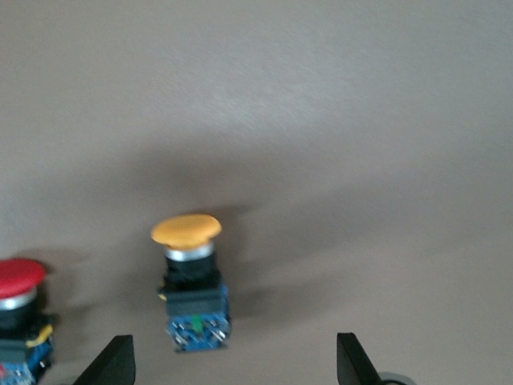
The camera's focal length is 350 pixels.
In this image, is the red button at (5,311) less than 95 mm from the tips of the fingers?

No.

